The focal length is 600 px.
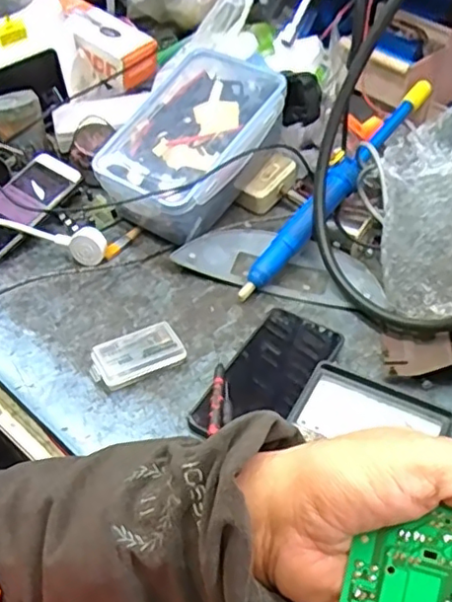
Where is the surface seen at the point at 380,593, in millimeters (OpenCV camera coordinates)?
(67, 126, 251)

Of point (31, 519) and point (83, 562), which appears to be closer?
point (83, 562)

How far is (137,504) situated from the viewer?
28.7cm

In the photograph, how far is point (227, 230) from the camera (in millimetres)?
705

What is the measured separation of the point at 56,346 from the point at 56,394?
6.0 centimetres

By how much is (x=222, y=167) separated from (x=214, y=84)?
0.454 feet

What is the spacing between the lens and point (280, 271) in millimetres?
674

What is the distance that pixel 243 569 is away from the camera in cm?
25.0

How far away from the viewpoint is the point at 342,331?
2.010ft

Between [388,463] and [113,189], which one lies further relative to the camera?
[113,189]

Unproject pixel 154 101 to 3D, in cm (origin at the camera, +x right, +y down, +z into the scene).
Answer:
(-8.6, -22.4, 74.1)

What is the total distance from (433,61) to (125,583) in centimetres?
72.5

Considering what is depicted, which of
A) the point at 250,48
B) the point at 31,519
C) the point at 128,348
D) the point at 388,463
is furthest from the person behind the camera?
the point at 250,48

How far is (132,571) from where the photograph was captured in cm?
27.7

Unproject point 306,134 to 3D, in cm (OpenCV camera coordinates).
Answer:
(9.6, -19.9, 80.7)

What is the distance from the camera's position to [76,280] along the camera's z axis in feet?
2.149

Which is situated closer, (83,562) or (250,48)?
(83,562)

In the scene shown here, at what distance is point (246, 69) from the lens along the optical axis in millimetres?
780

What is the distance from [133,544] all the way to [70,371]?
1.018 feet

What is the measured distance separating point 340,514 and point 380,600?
0.042 meters

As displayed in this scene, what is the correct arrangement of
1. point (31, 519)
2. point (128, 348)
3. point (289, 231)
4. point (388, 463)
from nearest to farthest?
point (388, 463), point (31, 519), point (128, 348), point (289, 231)

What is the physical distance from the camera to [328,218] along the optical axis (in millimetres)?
684

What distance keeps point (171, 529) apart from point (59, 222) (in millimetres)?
512
